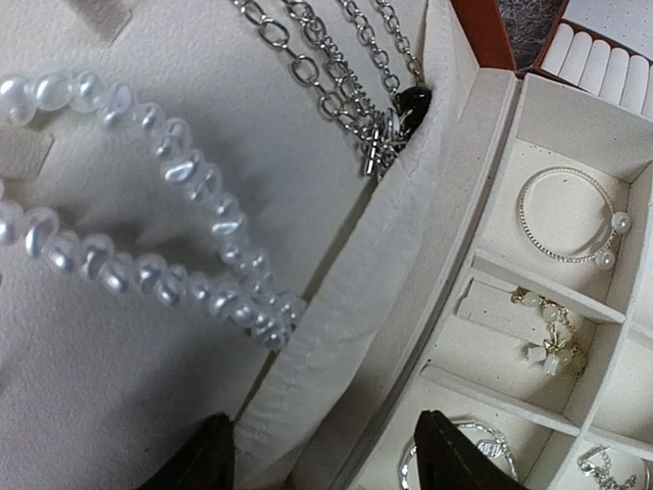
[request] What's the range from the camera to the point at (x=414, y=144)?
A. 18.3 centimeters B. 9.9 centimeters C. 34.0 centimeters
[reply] B
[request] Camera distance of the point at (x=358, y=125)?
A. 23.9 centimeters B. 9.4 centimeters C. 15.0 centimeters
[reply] B
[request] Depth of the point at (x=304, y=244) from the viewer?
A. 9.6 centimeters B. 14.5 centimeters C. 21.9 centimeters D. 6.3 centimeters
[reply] A
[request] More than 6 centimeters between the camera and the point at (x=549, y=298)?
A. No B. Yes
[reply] B
